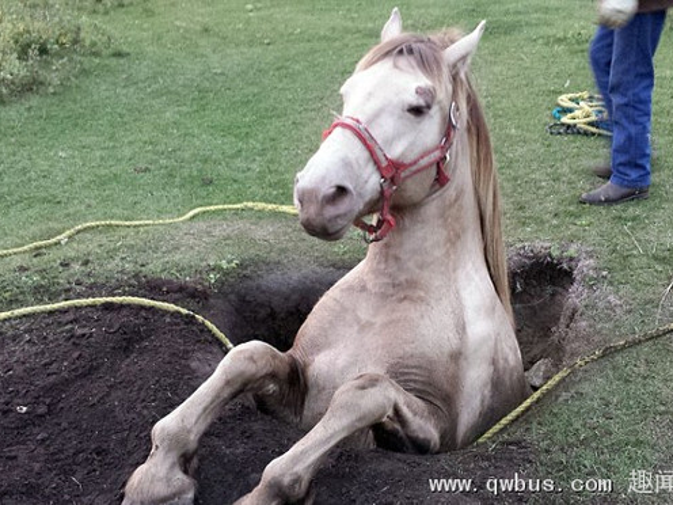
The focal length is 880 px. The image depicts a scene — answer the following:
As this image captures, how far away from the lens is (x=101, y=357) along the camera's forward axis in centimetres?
341

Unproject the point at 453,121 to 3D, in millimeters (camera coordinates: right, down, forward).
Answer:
(377, -421, 2814)

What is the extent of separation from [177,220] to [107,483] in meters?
2.37

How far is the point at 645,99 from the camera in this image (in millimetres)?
4848

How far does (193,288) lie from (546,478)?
74.8 inches

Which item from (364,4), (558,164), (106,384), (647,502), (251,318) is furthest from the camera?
(364,4)

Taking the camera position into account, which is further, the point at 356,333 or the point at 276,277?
the point at 276,277

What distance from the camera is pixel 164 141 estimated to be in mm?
6437

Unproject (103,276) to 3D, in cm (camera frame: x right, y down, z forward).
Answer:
(-110, 11, 414)

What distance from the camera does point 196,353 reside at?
11.1 ft

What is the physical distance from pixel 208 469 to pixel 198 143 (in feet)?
13.2

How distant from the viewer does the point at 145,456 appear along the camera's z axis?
277 cm

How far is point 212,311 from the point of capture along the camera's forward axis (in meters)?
3.90

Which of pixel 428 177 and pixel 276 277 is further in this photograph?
pixel 276 277

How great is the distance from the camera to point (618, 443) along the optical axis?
2.89m

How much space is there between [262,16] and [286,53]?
5.84 feet

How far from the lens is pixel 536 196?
5184mm

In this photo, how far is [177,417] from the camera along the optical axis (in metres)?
2.58

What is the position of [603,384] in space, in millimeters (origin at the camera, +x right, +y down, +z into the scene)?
(976, 484, 3207)

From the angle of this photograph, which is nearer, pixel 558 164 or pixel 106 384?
pixel 106 384

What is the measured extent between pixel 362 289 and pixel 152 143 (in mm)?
3793

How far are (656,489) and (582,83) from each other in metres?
5.33

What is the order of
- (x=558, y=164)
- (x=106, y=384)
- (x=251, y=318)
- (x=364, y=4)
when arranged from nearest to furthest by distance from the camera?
(x=106, y=384), (x=251, y=318), (x=558, y=164), (x=364, y=4)
